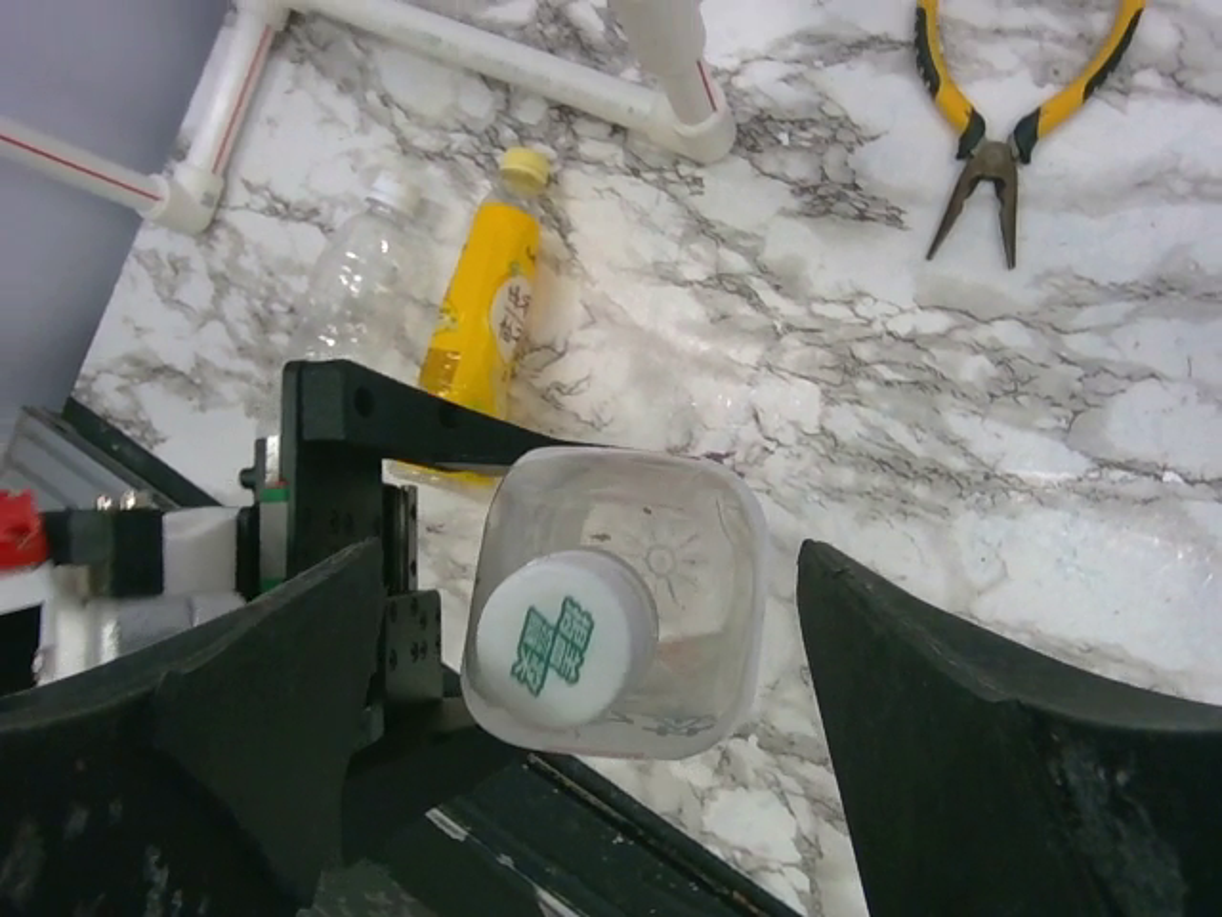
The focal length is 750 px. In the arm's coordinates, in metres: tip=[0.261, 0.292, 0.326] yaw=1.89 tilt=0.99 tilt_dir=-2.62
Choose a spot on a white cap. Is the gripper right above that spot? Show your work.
White cap: at (566, 631)
Spot straight below the gripper: (587, 562)
Error right in the picture ≈ 0.003 m
Error up in the picture ≈ -0.011 m
Picture right, in the arm's axes = (cos(yaw), sin(yaw)) = (cos(1.89), sin(1.89)) = (-0.314, 0.949)
Picture up, in the arm's axes = (-sin(yaw), cos(yaw)) = (-0.949, -0.314)
Move = error right × picture right + error up × picture up = 0.003 × (-0.314, 0.949) + (-0.011) × (-0.949, -0.314) = (0.009, 0.006) m
Goal = tip + move = (0.261, 0.292) + (0.009, 0.006) = (0.270, 0.298) m
Length of the move = √(0.009² + 0.006²) = 0.011 m
Lined up (within 0.02 m)? 0.011 < 0.02, so yes
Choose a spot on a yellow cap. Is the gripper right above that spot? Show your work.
Yellow cap: at (524, 163)
Spot straight below the gripper: (587, 562)
Error right in the picture ≈ -0.139 m
Error up in the picture ≈ 0.238 m
Picture right, in the arm's axes = (cos(yaw), sin(yaw)) = (cos(1.89), sin(1.89)) = (-0.314, 0.949)
Picture up, in the arm's axes = (-sin(yaw), cos(yaw)) = (-0.949, -0.314)
Move = error right × picture right + error up × picture up = -0.139 × (-0.314, 0.949) + 0.238 × (-0.949, -0.314) = (-0.182, -0.207) m
Goal = tip + move = (0.261, 0.292) + (-0.182, -0.207) = (0.079, 0.085) m
Length of the move = √((-0.182)² + (-0.207)²) = 0.276 m
Lined up (within 0.02 m)? 0.276 ≥ 0.02, so no
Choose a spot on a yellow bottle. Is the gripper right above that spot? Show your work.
Yellow bottle: at (472, 348)
Spot straight below the gripper: (587, 562)
Error right in the picture ≈ -0.157 m
Error up in the picture ≈ 0.114 m
Picture right, in the arm's axes = (cos(yaw), sin(yaw)) = (cos(1.89), sin(1.89)) = (-0.314, 0.949)
Picture up, in the arm's axes = (-sin(yaw), cos(yaw)) = (-0.949, -0.314)
Move = error right × picture right + error up × picture up = -0.157 × (-0.314, 0.949) + 0.114 × (-0.949, -0.314) = (-0.059, -0.185) m
Goal = tip + move = (0.261, 0.292) + (-0.059, -0.185) = (0.202, 0.107) m
Length of the move = √((-0.059)² + (-0.185)²) = 0.194 m
Lined up (within 0.02 m)? 0.194 ≥ 0.02, so no
